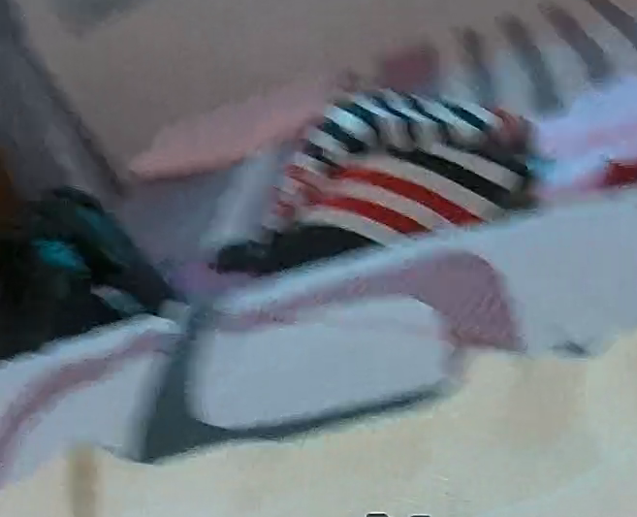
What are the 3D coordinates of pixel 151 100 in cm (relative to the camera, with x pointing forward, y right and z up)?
(182.7, -43.6, 41.6)

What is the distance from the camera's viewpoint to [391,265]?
29.7cm

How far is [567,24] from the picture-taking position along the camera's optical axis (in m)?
1.366

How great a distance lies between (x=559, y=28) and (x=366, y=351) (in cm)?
130.3

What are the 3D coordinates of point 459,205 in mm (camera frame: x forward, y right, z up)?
(678, 132, 52)

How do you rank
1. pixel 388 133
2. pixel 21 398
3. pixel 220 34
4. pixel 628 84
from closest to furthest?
pixel 21 398 → pixel 388 133 → pixel 628 84 → pixel 220 34

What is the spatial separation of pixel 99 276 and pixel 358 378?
2.061 feet

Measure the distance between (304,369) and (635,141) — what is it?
0.663 m

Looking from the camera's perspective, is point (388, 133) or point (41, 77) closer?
point (388, 133)

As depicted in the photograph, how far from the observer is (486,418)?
0.642 feet

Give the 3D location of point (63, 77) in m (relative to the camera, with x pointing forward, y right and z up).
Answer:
(1.824, -0.686, 0.497)

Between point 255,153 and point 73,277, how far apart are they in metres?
0.732

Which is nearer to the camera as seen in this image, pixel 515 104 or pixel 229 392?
pixel 229 392

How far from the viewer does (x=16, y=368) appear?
38.4cm

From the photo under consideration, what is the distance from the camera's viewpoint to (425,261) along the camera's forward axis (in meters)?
0.288

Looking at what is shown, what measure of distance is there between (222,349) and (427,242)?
0.096 m

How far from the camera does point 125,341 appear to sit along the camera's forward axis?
1.132 ft

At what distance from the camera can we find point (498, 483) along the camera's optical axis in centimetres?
17.6

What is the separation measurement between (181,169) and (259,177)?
284mm

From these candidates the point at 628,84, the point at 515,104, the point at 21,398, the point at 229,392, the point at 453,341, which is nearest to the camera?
the point at 453,341

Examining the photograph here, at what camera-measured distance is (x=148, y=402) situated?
28.6 cm

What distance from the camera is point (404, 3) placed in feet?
5.393

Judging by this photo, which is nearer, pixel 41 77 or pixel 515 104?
pixel 515 104
